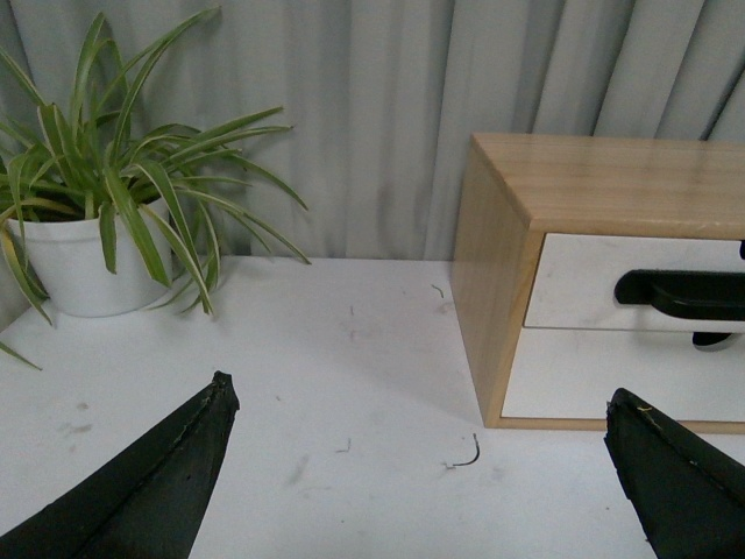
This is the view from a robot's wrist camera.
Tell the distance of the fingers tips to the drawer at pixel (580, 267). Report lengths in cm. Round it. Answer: 27 centimeters.
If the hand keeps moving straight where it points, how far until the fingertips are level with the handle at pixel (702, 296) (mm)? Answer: 199 millimeters.
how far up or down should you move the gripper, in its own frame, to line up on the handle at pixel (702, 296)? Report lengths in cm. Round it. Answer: Down 10 centimeters.
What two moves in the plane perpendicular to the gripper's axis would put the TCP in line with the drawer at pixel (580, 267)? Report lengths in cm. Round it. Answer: Right 14 centimeters, down 9 centimeters.
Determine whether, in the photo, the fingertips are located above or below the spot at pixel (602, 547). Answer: Above.
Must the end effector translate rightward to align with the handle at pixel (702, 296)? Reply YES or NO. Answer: YES.
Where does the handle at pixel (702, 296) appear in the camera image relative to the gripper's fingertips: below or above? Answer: Above.
